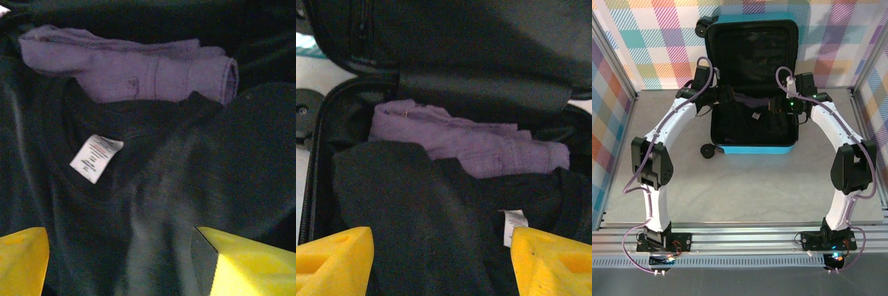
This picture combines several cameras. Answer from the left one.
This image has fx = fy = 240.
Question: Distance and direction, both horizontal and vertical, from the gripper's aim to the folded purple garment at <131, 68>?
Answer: 1.4 centimetres right, 3.7 centimetres up

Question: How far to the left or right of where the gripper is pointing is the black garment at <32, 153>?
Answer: 8.3 centimetres left

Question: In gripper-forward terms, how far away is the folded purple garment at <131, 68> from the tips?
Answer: 19.3 centimetres

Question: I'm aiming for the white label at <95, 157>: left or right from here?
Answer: left

